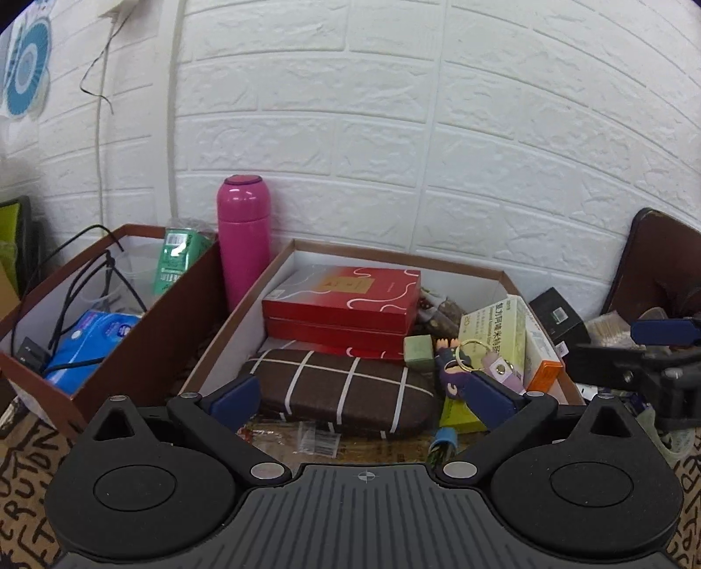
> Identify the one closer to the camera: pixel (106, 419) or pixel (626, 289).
pixel (106, 419)
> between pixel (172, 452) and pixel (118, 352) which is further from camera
pixel (118, 352)
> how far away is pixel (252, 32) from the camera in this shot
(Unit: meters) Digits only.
0.278
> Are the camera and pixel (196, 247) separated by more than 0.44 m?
no
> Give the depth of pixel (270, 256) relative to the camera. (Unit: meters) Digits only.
0.386
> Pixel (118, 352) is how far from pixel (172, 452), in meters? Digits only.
0.211
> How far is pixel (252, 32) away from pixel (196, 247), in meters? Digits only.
0.272
